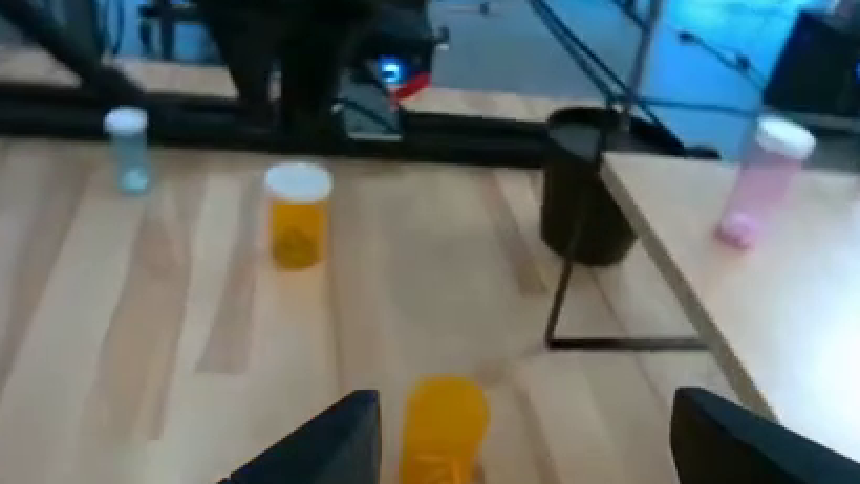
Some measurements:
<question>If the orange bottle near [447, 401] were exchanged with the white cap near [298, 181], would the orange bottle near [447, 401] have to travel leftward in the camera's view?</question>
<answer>yes</answer>
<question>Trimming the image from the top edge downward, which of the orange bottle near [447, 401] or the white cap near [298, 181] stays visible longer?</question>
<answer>the orange bottle</answer>
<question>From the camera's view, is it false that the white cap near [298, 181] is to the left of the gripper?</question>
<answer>no</answer>
